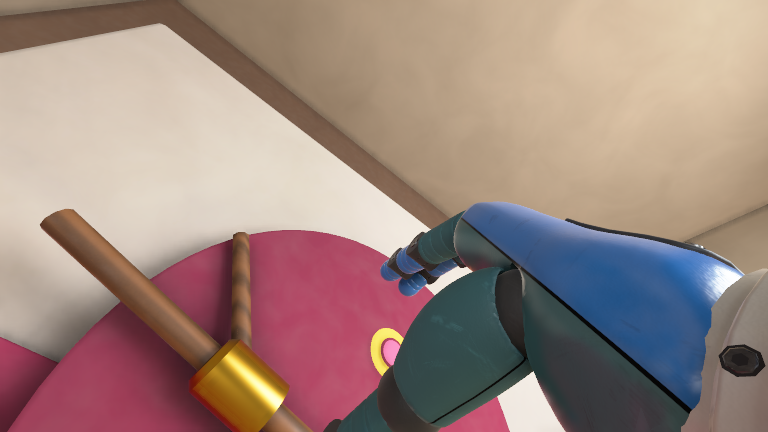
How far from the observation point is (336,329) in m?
0.430

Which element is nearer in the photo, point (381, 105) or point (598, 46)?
point (598, 46)

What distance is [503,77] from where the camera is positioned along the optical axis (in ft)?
5.826

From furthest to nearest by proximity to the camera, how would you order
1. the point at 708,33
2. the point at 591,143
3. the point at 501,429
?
the point at 591,143 > the point at 708,33 > the point at 501,429

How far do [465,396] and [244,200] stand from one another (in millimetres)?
496

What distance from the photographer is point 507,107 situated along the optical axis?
1866mm

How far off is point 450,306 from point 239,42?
231.7cm

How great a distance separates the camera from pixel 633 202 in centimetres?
206.4

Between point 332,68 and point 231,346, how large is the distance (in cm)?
192.4

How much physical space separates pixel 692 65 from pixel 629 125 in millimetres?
349

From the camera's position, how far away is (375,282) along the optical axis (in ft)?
1.720

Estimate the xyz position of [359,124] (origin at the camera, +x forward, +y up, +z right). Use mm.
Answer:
(2109, 597, -160)

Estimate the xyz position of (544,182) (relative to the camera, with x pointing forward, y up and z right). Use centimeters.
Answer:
(210.0, 21.8, 104.3)

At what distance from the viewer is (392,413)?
9.3 centimetres

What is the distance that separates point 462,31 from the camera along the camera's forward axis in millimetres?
1683

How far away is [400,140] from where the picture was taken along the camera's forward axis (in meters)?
2.120

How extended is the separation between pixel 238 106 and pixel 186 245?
327 millimetres

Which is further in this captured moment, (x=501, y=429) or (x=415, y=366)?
(x=501, y=429)

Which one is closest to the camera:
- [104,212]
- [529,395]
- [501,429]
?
[104,212]

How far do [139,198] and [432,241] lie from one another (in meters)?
0.424

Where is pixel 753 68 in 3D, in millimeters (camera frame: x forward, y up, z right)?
(1542, 704, 1763)

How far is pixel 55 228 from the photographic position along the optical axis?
0.889 feet

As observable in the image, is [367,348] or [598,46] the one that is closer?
[367,348]
